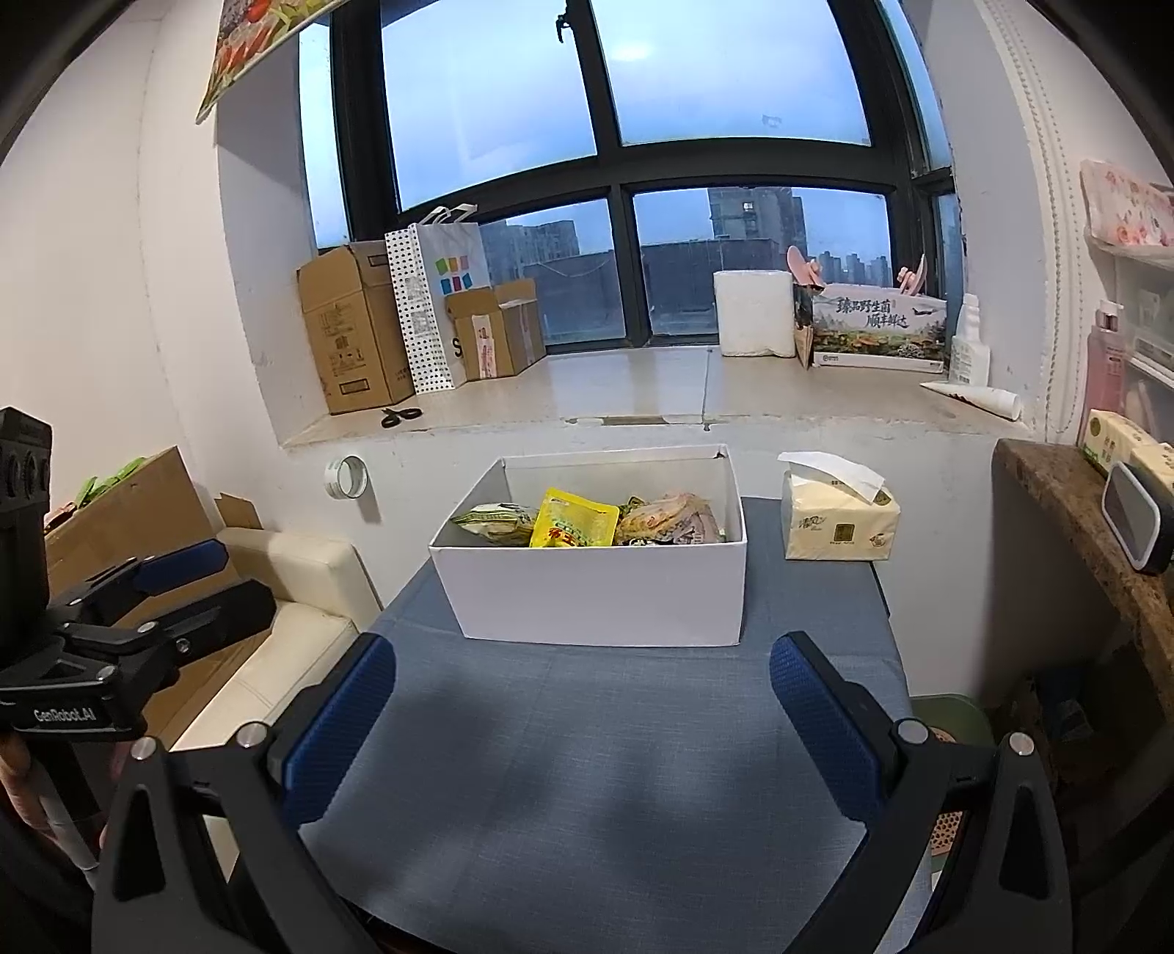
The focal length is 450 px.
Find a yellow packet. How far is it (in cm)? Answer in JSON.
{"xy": [571, 522], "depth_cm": 48.0}
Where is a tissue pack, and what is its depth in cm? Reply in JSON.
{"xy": [836, 524], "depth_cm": 43.8}
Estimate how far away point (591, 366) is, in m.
0.939
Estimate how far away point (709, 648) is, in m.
0.396
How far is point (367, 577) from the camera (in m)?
0.976
